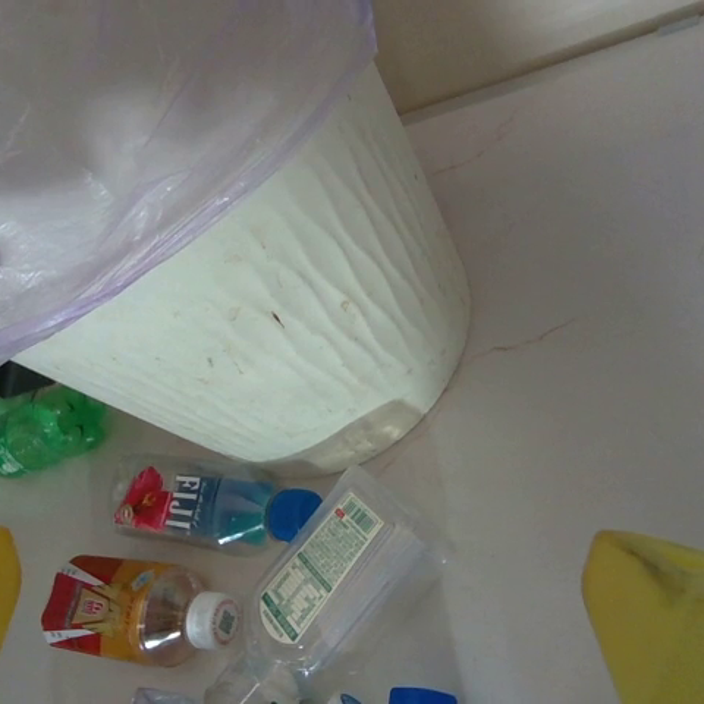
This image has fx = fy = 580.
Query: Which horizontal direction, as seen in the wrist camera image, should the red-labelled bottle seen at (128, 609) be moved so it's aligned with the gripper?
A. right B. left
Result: A.
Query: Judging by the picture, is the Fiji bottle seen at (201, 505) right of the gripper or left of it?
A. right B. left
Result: B.
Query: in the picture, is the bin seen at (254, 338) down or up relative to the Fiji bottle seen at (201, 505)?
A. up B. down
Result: A.
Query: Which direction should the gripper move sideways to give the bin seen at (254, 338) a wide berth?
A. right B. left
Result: A.
